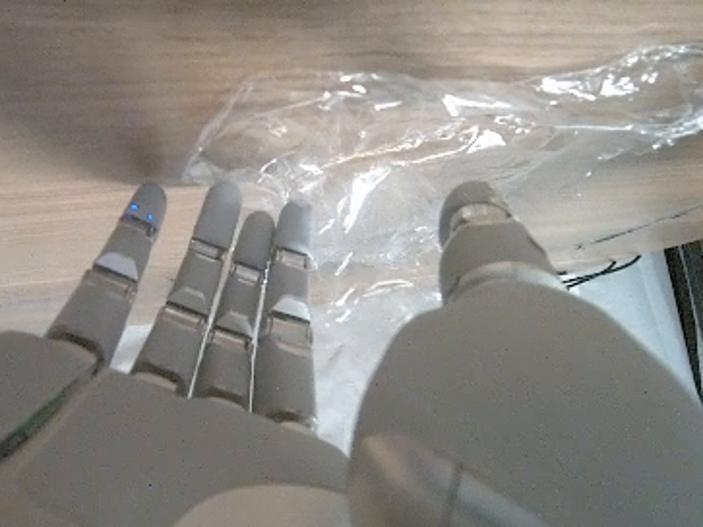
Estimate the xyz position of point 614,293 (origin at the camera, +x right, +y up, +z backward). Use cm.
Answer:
(44.9, -5.5, -89.2)

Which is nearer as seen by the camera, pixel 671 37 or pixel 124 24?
pixel 124 24

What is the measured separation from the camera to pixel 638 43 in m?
0.17

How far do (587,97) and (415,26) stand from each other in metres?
0.09

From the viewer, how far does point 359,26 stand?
0.12m

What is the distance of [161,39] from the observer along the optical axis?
0.10 metres

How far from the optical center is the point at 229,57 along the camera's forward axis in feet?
0.39

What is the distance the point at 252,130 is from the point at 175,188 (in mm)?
61

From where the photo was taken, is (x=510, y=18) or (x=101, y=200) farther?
(x=101, y=200)

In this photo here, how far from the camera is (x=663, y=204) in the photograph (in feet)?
1.36

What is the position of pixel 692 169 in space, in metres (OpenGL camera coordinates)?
(0.205, 0.052, -0.331)

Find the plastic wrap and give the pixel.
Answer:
(440, 150)

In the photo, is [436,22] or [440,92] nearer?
[436,22]

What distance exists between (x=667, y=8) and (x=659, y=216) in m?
0.36

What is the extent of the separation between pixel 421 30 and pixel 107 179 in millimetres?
125

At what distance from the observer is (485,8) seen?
0.13 meters

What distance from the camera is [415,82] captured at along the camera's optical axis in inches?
5.84

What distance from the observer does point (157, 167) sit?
165 millimetres
